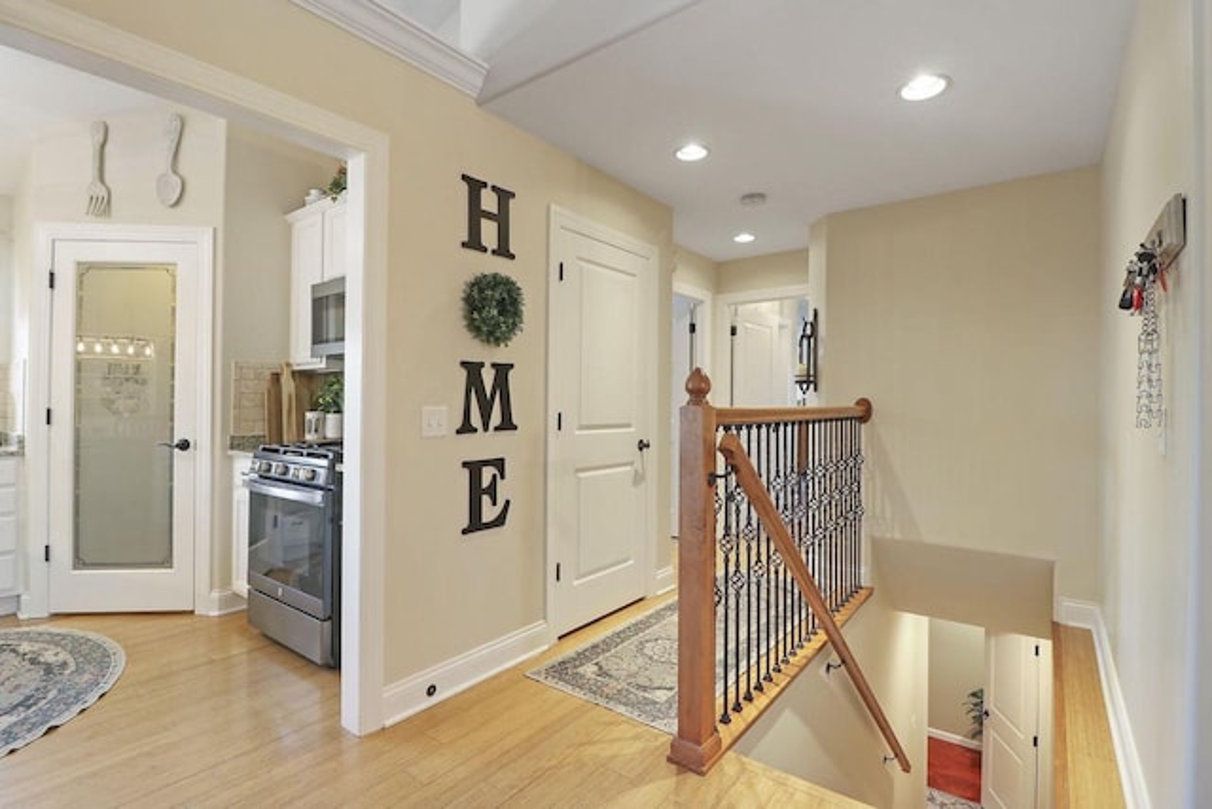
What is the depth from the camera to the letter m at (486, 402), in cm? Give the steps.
Edge pixels: (475, 361), (475, 433)
Actual span parallel to the image plane ≈ 31.4 cm
Span in the image = 433 - 361 = 72 px
Focal length ≈ 610 px
Distance from the camera = focal length × actual span / span in the image = 610 × 31.4 / 72 = 266.0 cm
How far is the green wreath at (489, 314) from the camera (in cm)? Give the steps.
Edge pixels: (493, 272), (494, 347)
Actual span parallel to the image plane ≈ 32.0 cm
Span in the image = √((494 - 493)² + (347 - 272)²) = 75 px
Distance from the camera = focal length × actual span / span in the image = 610 × 32.0 / 75 = 260.3 cm
